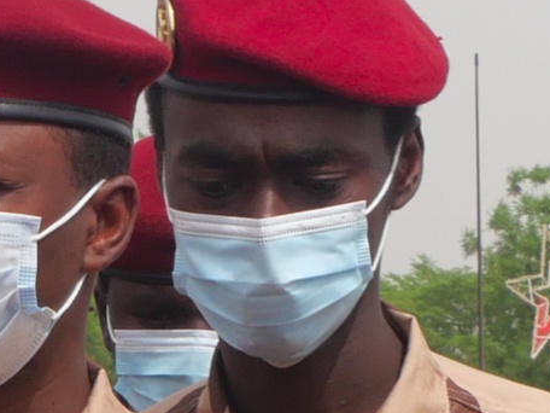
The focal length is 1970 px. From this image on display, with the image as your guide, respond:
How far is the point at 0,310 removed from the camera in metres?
3.01

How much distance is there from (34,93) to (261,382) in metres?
1.16

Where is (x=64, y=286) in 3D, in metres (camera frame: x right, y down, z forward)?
(-0.33, 0.13, 3.08)

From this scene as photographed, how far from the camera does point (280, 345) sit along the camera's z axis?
12.9ft

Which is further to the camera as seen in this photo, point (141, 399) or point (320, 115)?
point (141, 399)

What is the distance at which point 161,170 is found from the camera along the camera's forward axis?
166 inches

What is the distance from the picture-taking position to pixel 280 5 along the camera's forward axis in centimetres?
406

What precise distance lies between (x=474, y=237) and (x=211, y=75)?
42.8 metres

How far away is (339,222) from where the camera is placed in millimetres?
3919

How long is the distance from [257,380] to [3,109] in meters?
1.19

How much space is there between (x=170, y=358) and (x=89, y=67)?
226cm

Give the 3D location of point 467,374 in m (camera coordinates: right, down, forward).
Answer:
(0.41, 0.36, 4.19)

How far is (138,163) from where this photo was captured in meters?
5.42

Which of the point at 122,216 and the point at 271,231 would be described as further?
the point at 271,231

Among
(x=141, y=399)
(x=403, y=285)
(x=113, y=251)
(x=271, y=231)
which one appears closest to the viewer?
(x=113, y=251)

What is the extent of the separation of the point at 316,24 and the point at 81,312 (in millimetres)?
1114

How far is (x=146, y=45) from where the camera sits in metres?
3.13

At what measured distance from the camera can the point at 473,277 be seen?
50637 mm

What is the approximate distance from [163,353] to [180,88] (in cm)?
135

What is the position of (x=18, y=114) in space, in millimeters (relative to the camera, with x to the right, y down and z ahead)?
(-389, -140, 2993)

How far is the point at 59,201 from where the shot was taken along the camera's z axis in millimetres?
3010

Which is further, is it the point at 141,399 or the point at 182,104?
the point at 141,399

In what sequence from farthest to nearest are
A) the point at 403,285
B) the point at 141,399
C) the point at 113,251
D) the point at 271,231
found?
the point at 403,285 > the point at 141,399 > the point at 271,231 > the point at 113,251
